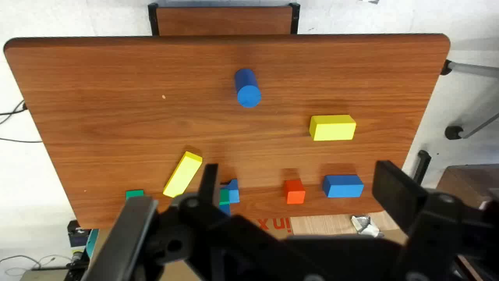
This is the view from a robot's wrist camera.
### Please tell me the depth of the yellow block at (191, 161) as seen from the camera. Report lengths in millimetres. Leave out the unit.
458

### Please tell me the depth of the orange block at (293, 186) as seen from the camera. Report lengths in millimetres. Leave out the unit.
508

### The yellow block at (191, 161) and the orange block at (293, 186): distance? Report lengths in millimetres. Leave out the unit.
185

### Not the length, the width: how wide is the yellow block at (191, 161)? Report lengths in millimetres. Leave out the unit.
31

